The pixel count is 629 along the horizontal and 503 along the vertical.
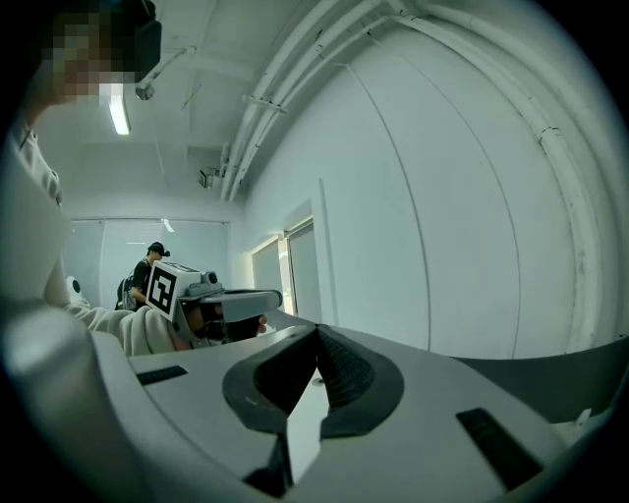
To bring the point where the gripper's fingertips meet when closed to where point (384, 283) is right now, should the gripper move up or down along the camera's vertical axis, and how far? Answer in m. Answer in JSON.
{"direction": "down", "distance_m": 0.071}

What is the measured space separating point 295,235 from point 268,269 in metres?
0.734

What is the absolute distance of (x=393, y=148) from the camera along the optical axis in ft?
1.773

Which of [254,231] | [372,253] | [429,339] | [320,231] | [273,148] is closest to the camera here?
[429,339]

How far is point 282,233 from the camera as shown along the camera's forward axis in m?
1.614

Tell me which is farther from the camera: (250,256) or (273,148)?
(250,256)

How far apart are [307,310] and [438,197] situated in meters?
1.263

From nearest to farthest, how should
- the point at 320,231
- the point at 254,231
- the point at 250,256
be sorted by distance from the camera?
the point at 320,231 → the point at 254,231 → the point at 250,256

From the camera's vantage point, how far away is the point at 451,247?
15.98 inches

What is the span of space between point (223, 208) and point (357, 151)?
8.658 ft

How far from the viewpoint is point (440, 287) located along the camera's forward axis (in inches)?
16.92

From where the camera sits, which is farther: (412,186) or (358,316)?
(358,316)

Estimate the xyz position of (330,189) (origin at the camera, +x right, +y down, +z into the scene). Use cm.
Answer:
(7.8, -39.1, 84.6)

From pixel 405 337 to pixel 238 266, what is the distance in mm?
2647

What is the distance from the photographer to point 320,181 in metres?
0.902

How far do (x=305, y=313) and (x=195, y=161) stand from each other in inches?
130.28

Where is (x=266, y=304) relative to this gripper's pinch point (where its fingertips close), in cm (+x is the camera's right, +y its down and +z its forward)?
(-6.4, 1.6, 9.0)

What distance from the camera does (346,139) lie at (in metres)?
0.741

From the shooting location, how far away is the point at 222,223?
7.884 feet

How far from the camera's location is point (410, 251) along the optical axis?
518mm

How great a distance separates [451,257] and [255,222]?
2138 mm

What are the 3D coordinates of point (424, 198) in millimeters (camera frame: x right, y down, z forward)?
(400, -209, 471)

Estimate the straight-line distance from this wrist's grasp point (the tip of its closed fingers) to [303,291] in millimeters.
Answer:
1297

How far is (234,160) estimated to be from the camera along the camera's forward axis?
1564 millimetres

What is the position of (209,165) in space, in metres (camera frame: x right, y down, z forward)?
(-2.099, -1.735, 2.273)

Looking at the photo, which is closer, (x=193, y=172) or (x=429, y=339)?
(x=429, y=339)

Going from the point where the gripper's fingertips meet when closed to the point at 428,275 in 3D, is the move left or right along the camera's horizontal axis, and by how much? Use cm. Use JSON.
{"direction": "right", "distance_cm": 40.8}
